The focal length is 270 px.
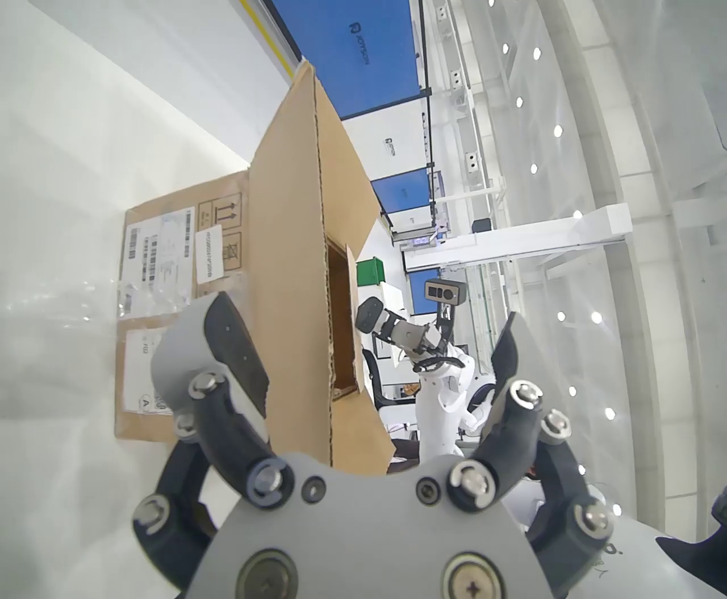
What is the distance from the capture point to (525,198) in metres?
5.749

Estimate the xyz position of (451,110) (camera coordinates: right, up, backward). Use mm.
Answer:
(1598, 3756, -5260)

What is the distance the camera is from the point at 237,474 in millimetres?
62

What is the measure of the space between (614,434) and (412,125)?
622.0 cm

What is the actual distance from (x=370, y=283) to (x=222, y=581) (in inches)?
89.42

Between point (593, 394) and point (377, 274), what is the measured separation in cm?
551.4

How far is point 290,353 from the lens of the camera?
0.163 metres

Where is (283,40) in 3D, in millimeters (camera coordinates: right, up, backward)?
(-718, 2102, -2072)

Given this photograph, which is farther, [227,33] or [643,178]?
[643,178]

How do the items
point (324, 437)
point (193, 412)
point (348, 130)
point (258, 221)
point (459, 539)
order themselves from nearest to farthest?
point (459, 539), point (193, 412), point (324, 437), point (258, 221), point (348, 130)

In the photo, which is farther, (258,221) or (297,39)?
(297,39)

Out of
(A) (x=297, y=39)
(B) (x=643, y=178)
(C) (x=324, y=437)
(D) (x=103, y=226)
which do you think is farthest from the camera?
(B) (x=643, y=178)

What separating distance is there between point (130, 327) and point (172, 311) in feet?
0.179

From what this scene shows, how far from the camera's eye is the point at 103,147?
0.261m

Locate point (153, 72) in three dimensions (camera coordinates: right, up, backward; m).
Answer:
(-0.876, 0.908, -0.996)

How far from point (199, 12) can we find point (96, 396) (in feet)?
6.477

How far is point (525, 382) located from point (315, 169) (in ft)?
0.478

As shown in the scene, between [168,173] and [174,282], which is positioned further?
[168,173]

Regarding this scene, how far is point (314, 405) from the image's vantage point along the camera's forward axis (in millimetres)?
142

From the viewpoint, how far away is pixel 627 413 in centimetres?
441.5

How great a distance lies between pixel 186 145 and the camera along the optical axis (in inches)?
14.31

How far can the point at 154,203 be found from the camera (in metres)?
0.266

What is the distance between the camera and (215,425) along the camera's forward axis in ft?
0.218
